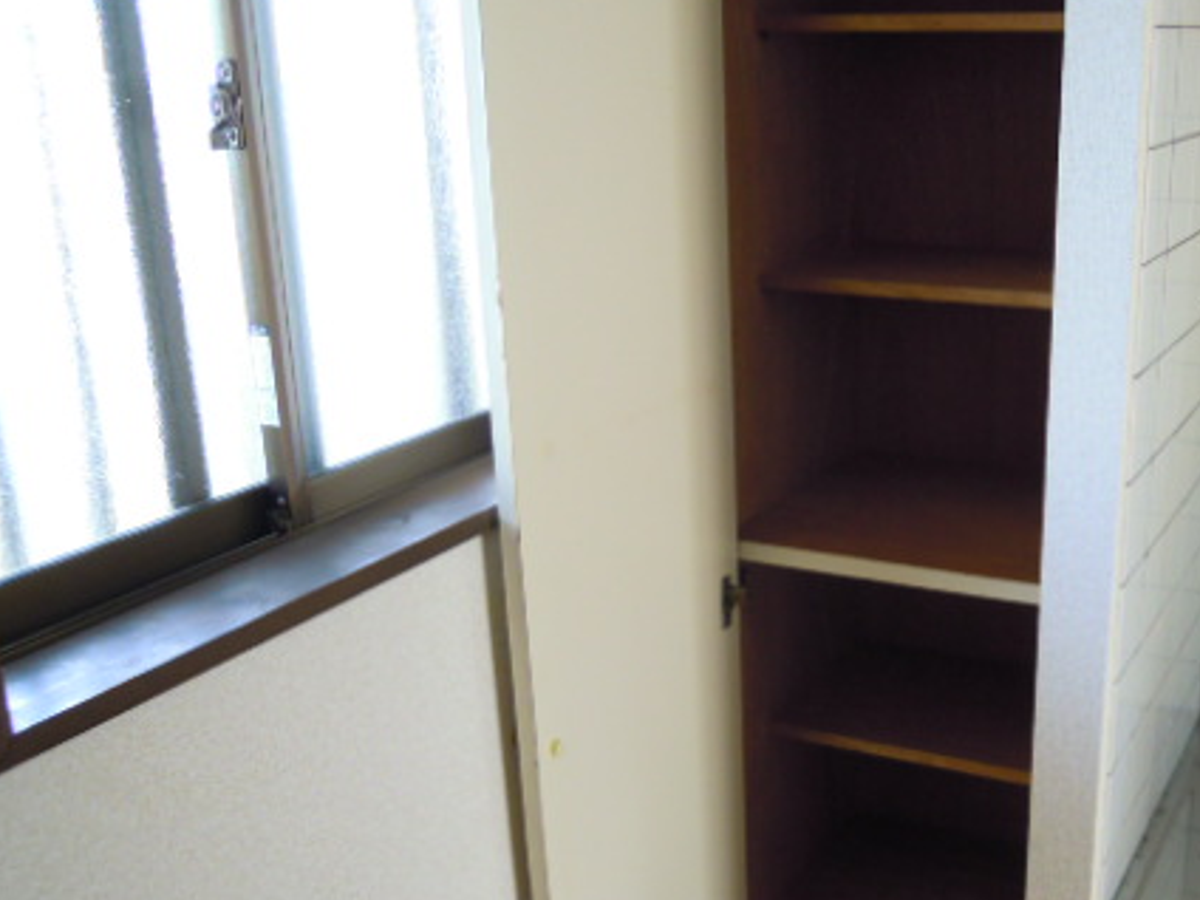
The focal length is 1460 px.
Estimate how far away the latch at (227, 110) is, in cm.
107.1
